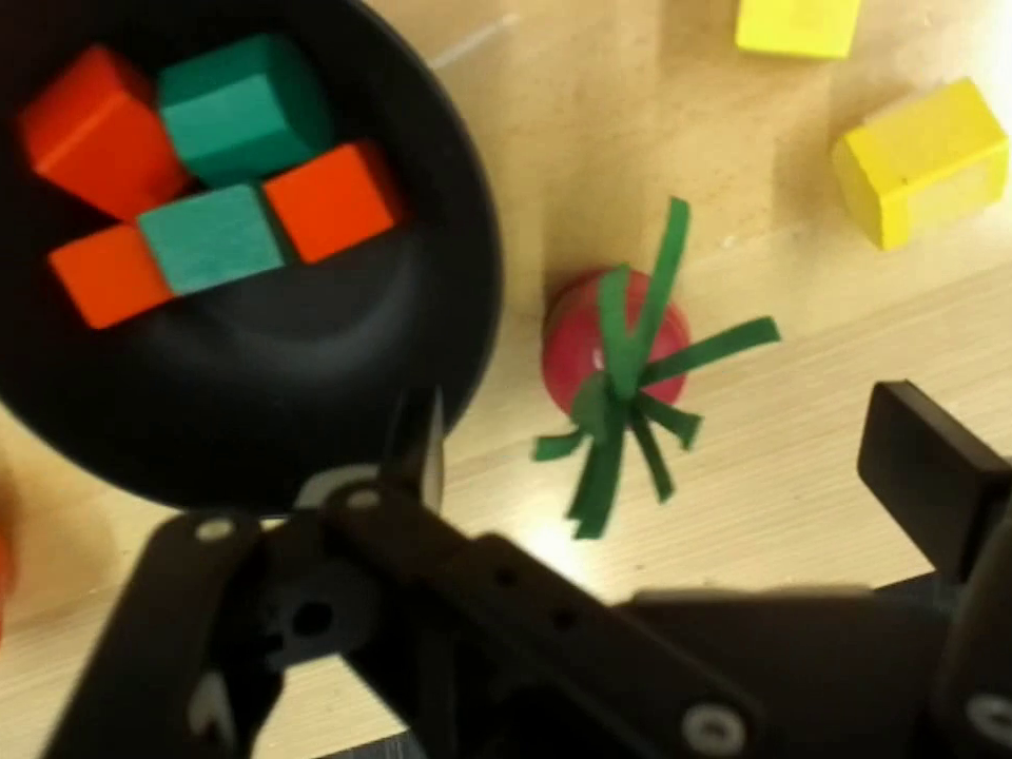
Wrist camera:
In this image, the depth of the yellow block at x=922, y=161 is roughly 9 in.
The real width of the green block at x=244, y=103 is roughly 2 in.
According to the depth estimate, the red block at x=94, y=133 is 9 in from the camera.
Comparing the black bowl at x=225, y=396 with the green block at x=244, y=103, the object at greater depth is the black bowl.
